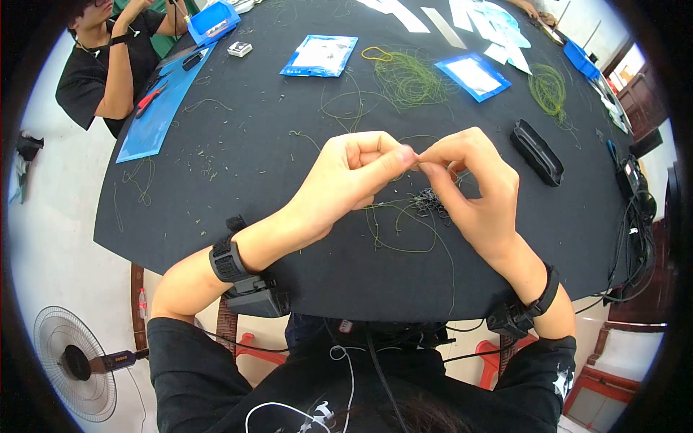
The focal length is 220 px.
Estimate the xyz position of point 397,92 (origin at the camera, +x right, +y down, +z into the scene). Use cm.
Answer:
(7.2, -17.7, 27.1)

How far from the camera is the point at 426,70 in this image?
279 millimetres

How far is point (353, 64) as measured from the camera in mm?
291

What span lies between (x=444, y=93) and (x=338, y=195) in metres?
0.258

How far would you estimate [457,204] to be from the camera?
0.157 metres

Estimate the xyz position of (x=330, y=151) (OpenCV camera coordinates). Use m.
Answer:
(-0.012, -0.052, 0.168)

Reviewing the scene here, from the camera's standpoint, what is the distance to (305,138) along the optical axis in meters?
0.265

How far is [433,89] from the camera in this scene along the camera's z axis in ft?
0.885

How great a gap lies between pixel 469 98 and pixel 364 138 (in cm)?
23.3

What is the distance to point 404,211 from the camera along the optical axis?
239mm

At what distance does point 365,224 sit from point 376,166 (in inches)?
3.79

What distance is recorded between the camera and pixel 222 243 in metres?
0.173

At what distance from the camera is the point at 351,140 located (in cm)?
17.2

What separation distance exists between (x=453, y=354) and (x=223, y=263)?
3.789 feet

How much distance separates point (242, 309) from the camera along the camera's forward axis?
0.638 ft

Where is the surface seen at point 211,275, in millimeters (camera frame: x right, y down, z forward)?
(-131, 56, 181)

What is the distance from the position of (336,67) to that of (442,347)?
1145 millimetres
